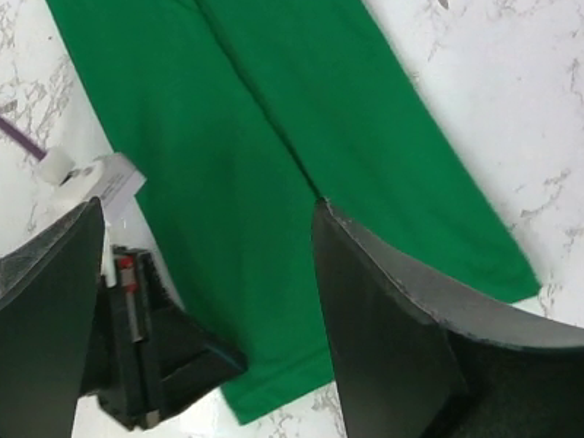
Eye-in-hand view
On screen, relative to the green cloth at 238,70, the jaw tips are lower.
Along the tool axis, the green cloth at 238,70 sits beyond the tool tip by 23.2cm.
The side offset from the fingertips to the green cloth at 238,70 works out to 2.3cm to the right.
